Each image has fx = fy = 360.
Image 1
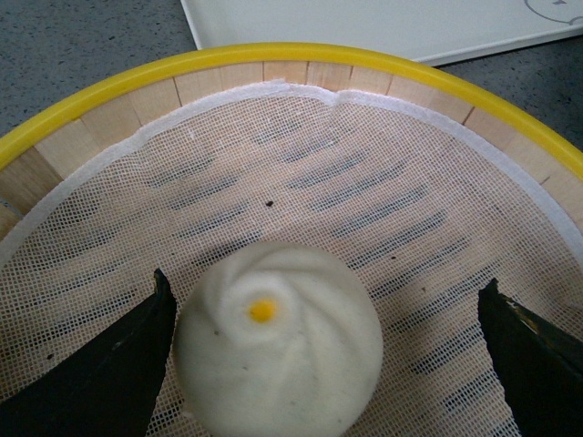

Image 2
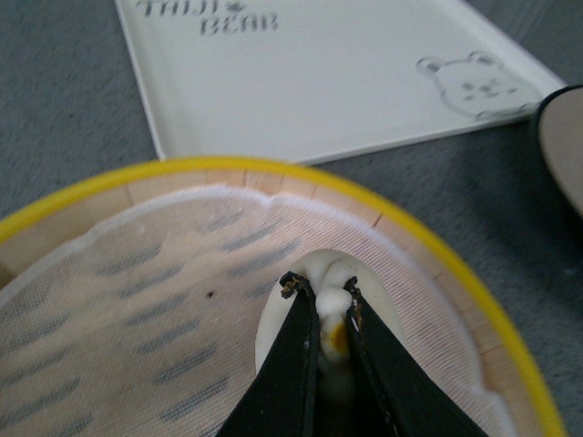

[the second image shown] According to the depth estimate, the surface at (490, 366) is fourteen centimetres from the camera.
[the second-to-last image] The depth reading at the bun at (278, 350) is eight centimetres.
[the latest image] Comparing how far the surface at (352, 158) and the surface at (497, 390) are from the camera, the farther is the surface at (352, 158).
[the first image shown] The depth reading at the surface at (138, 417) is eight centimetres.
